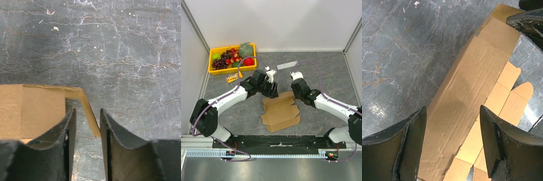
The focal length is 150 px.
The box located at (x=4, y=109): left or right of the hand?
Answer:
left
